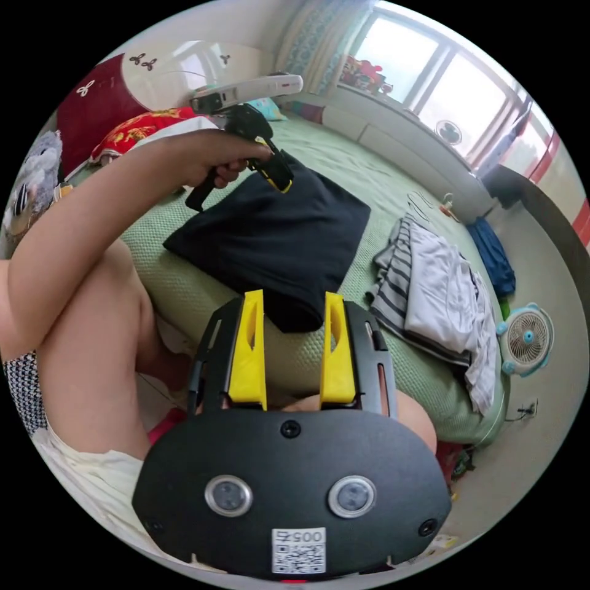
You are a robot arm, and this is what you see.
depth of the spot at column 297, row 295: 9 in
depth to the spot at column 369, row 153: 35 in
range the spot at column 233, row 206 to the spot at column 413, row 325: 15 in
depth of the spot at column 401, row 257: 12 in
